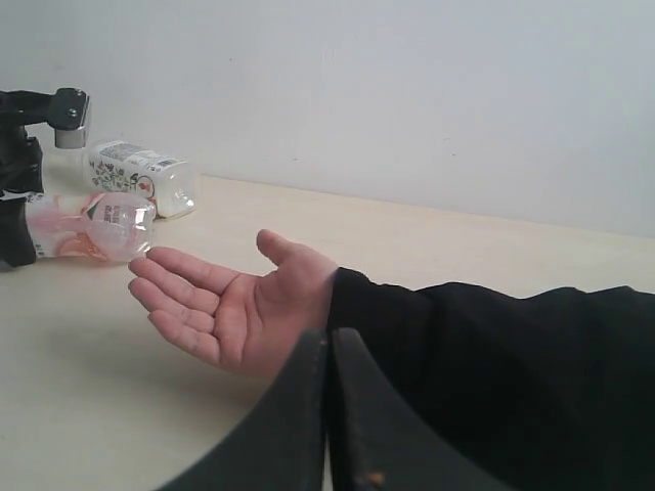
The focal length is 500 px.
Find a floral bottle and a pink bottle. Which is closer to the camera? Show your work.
Floral bottle: pixel (144, 174), depth ≈ 57.0 cm
Pink bottle: pixel (93, 226), depth ≈ 45.1 cm
Compare the depths: 45.1 < 57.0
Closer: pink bottle
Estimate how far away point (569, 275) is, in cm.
57.3
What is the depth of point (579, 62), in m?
0.588
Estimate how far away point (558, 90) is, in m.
0.607
